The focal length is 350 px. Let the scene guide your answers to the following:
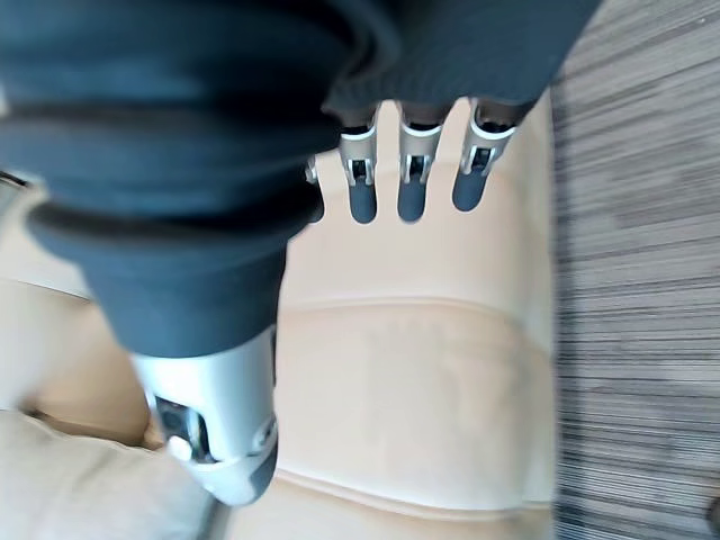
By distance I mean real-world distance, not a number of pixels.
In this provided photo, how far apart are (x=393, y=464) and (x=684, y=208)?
0.642 metres

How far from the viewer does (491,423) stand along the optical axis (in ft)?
1.063

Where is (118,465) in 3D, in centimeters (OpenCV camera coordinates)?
(-27.4, 21.4, 42.9)

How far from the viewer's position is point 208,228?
4.9 cm

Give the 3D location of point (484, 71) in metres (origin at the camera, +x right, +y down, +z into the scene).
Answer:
(0.027, -0.042, 0.069)

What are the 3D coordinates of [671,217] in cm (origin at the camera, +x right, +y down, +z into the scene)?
(53.8, -11.7, 58.5)

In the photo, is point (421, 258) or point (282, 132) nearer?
point (282, 132)

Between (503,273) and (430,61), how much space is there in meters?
0.360

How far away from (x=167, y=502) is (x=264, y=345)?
438 mm

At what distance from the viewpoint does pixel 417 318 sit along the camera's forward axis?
365 mm

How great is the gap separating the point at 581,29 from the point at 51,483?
609mm

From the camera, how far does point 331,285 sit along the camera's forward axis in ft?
1.456

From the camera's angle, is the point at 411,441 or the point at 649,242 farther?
the point at 649,242

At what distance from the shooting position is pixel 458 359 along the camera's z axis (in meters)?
0.342

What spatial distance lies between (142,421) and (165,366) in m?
0.697

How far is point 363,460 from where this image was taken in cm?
33.6

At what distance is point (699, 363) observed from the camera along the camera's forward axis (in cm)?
49.9

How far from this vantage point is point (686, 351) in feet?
1.680

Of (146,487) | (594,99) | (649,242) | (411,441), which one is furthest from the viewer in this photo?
(594,99)

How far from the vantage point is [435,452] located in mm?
315

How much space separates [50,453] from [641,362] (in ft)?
2.790

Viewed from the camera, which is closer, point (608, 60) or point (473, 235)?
point (473, 235)

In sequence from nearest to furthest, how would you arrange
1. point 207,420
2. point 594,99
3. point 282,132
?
point 282,132 < point 207,420 < point 594,99
